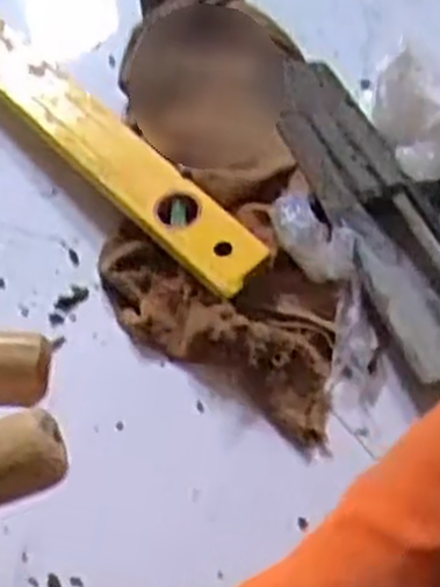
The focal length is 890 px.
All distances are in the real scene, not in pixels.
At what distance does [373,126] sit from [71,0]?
1.400ft

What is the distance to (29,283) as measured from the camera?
0.649 metres

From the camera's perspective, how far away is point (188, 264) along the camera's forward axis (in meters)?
0.630

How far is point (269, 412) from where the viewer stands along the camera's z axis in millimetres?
601

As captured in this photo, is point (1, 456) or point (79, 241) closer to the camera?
point (1, 456)

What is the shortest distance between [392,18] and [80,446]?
539 mm

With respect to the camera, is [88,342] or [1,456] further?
[88,342]

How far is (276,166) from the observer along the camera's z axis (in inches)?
26.61

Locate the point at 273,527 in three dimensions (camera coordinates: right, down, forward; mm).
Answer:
(34, 146, 574)

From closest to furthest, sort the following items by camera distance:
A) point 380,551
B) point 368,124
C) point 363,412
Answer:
point 380,551 → point 363,412 → point 368,124

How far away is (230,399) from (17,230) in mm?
210

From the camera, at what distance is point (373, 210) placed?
66.8 cm

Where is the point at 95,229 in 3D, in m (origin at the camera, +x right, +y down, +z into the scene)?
(-0.094, -0.049, 0.671)

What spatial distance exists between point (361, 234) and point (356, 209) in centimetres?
3.8

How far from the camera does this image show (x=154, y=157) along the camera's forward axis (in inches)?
26.35

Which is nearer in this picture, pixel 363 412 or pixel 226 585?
pixel 226 585

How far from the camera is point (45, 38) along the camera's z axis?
1031 mm

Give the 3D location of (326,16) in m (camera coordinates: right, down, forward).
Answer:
(0.109, -0.280, 0.880)

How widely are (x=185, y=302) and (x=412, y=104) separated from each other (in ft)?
0.913

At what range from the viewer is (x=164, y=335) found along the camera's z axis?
628mm

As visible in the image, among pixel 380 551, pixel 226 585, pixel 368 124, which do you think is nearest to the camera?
pixel 380 551

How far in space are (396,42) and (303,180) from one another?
29.4 cm

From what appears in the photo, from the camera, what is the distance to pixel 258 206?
0.648m
